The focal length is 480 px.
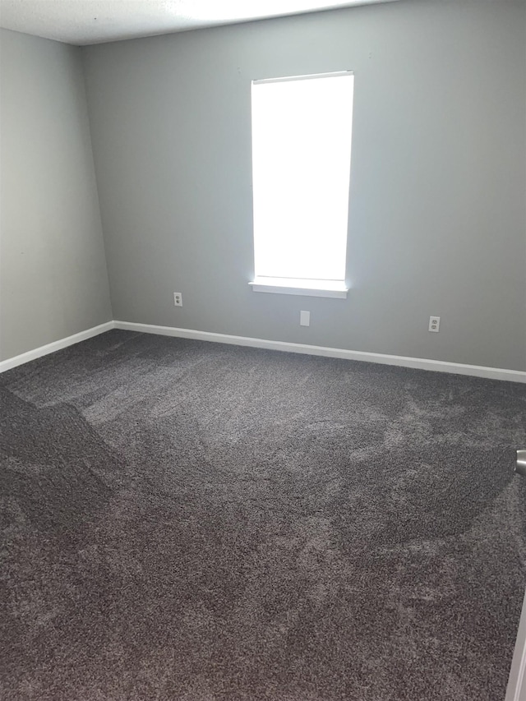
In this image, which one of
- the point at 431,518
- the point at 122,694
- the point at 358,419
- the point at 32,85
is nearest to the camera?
the point at 122,694

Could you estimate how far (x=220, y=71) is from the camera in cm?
351

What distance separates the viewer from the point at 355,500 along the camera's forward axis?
216 cm

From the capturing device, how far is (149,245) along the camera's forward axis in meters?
4.23

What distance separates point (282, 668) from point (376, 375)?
235cm

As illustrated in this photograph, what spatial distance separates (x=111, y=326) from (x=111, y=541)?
9.91 ft

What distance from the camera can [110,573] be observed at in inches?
69.7

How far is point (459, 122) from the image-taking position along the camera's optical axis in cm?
304

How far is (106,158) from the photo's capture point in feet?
13.6

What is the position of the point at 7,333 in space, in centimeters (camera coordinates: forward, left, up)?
(370, 195, 13)

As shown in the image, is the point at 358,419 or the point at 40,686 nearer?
the point at 40,686

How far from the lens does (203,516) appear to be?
2064 millimetres

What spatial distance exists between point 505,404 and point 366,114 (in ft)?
6.87

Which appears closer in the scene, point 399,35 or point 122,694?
point 122,694

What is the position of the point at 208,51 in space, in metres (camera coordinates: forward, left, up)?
(3.51, 0.40, 2.17)

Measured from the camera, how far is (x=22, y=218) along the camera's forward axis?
368 cm

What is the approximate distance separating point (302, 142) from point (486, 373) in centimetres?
211

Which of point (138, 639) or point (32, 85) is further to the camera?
point (32, 85)

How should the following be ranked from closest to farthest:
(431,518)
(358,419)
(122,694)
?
(122,694), (431,518), (358,419)

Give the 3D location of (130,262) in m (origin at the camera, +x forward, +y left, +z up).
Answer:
(4.38, 1.20, 0.80)

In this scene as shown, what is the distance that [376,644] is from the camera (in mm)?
1493

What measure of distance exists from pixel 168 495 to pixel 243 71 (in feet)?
9.66

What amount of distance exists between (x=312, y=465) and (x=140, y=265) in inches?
106
